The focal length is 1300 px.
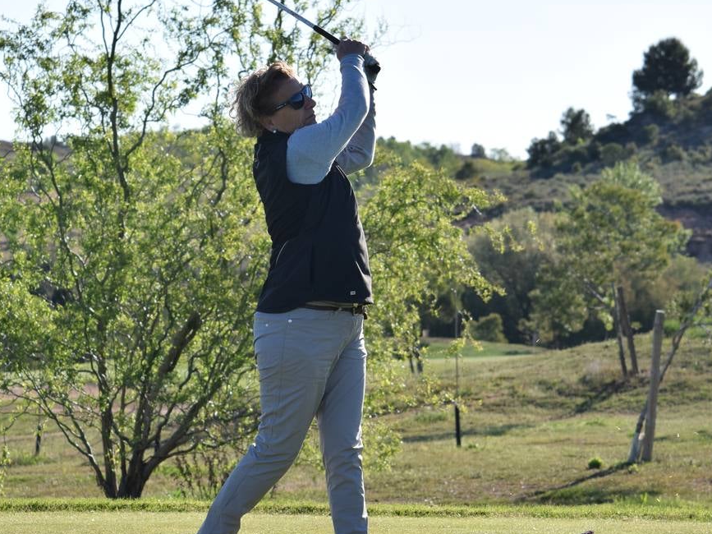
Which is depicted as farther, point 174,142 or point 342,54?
point 174,142

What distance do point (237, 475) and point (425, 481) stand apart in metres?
25.6

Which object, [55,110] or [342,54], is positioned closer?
[342,54]

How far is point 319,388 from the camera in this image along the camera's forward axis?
572cm

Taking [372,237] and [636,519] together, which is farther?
[372,237]

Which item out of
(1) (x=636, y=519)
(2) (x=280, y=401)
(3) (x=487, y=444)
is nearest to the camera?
(2) (x=280, y=401)

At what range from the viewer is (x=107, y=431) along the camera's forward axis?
18.8 m

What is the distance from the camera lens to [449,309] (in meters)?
78.6

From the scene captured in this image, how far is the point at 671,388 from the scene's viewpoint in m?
50.3

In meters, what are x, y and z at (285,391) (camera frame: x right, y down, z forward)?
(-0.31, 0.55, 5.69)

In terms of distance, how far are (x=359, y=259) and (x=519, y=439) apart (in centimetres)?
3611

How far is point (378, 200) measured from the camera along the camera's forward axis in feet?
65.4

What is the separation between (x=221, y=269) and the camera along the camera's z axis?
18.7 m

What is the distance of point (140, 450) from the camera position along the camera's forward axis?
739 inches

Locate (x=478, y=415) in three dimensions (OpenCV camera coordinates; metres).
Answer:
(4.54, 5.50, 48.30)

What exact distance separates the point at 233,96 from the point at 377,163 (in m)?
15.0

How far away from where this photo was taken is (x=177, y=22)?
20.3m

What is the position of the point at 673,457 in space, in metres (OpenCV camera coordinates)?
(8.29, 4.97, 34.17)

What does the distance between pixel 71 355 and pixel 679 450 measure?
21.9 metres

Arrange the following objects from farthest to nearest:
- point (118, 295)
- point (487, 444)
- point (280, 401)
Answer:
point (487, 444), point (118, 295), point (280, 401)

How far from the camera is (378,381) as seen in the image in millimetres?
20779

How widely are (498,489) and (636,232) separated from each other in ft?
94.0

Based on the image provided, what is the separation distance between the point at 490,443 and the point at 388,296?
68.4 feet
